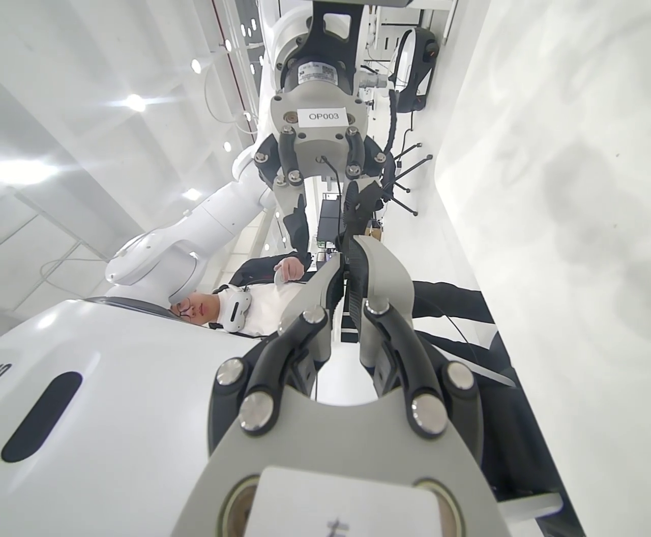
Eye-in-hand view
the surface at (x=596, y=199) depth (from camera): 167 millimeters
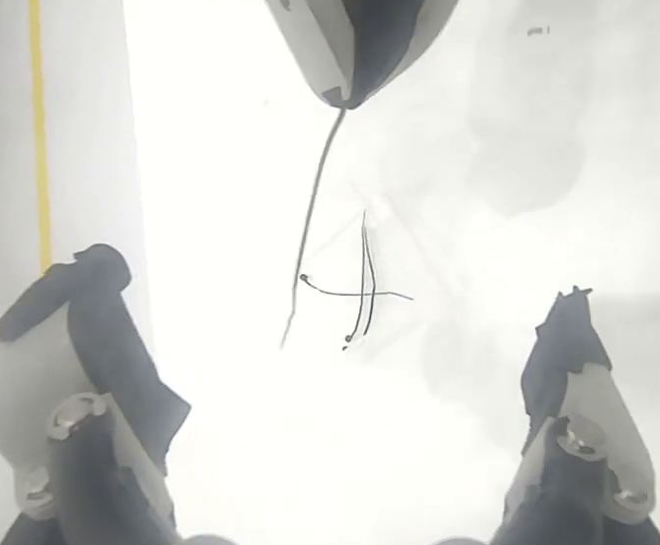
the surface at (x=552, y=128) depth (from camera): 250 millimeters
